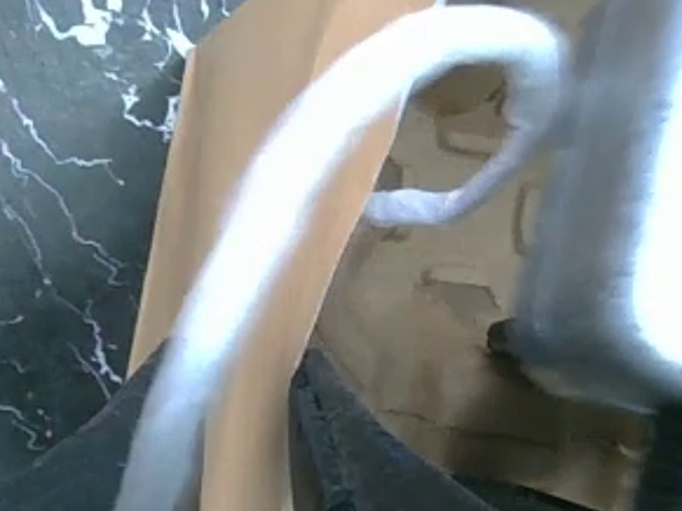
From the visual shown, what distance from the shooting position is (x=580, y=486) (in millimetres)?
254

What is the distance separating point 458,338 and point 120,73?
192 millimetres

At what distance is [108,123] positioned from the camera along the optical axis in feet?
1.278

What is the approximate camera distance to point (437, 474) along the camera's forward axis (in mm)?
91

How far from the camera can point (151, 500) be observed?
3.54 inches

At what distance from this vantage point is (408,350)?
0.271m

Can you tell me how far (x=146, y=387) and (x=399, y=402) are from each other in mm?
156

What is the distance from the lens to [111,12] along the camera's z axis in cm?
38.7

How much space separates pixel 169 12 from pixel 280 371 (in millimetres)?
287

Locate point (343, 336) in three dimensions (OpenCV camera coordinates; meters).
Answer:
(0.000, 0.022, 0.273)

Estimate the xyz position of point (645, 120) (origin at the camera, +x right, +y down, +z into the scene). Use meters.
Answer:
(0.022, -0.010, 0.077)

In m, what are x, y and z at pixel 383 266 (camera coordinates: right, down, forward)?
(0.011, 0.003, 0.276)

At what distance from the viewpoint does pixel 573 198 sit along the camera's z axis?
0.091 metres

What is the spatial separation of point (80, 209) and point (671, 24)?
1.099 ft

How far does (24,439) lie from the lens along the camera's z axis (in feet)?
1.265

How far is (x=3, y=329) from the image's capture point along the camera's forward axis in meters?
0.380
